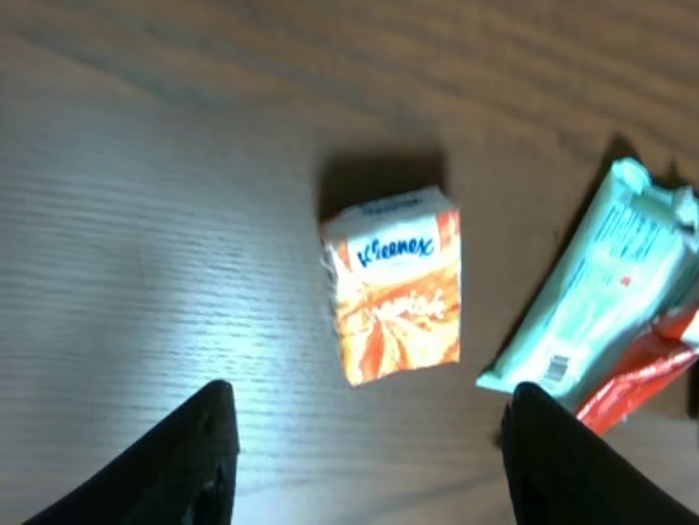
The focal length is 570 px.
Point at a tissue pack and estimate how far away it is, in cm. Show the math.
Position in the image: (395, 284)
Edges: (384, 197), (414, 368)
Size in pixels = √((414 − 384)² + (368 − 197)²) = 174 px
Physical size ≈ 7.2 cm
Distance from the camera = focal length × physical size ÷ size in pixels = 570 × 7.2 ÷ 174 = 23.6 cm
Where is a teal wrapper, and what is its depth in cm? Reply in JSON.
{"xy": [610, 296], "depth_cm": 26.1}
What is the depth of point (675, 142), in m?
0.27
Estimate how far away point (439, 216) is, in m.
0.21
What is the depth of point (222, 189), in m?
0.22
